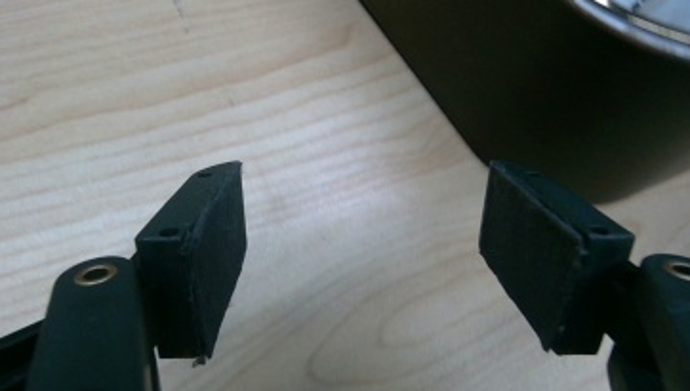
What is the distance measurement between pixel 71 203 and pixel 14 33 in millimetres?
90

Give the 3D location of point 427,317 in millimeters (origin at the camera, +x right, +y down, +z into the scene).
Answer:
(24, 36, 122)

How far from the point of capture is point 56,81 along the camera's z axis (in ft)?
0.51

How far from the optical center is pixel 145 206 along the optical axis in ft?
0.43

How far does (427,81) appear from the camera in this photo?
16.7 centimetres

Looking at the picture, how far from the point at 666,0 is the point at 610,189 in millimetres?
69

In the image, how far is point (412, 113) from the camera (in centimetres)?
16.4

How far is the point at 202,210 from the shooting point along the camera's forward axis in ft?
0.26

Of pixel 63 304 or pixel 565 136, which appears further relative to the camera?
pixel 565 136

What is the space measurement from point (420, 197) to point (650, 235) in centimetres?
8.3

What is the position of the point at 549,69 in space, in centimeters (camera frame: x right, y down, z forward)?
(5.6, -3.5, 11.5)

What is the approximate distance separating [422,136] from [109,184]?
0.364 ft

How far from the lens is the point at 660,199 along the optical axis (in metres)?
0.15

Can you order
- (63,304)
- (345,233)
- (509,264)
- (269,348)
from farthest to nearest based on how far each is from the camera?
1. (345,233)
2. (269,348)
3. (509,264)
4. (63,304)

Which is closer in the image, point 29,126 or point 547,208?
point 547,208

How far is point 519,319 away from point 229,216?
0.09m

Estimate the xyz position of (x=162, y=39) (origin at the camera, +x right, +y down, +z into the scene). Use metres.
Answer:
(-0.076, -0.065, 0.172)

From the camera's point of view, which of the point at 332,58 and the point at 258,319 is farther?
the point at 332,58

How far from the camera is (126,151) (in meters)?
0.14

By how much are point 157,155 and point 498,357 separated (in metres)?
0.13

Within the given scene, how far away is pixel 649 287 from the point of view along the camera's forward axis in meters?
0.07

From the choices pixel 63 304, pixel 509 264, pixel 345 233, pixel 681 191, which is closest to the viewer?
pixel 63 304

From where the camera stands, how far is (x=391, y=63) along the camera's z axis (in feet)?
0.58
